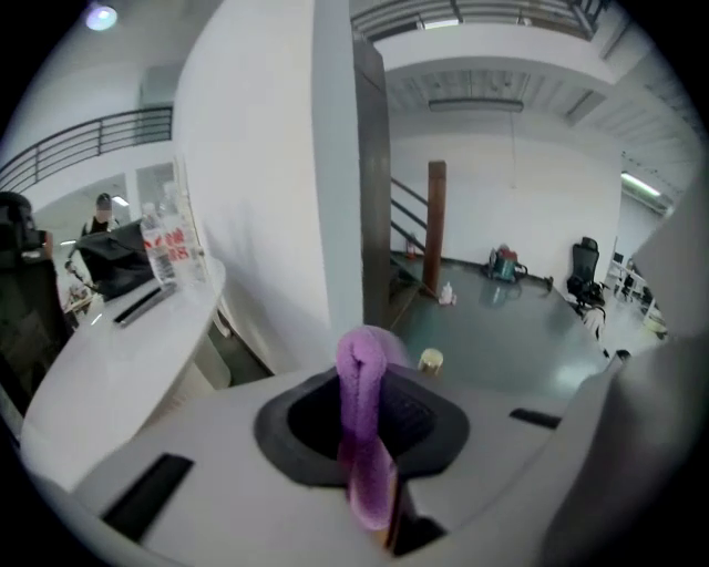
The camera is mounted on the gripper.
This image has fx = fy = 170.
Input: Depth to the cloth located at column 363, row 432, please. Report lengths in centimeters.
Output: 8.3 cm.
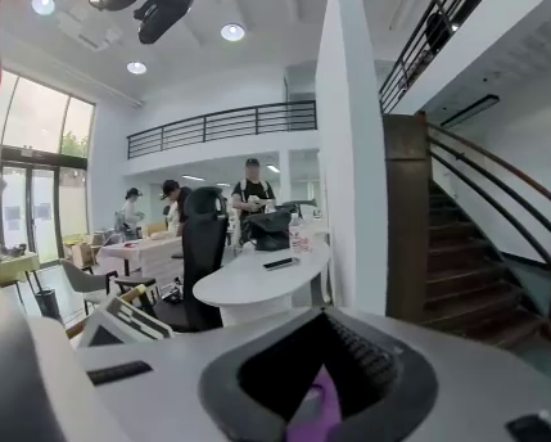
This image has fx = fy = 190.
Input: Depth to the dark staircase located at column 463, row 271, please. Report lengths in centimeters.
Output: 93.5 cm.
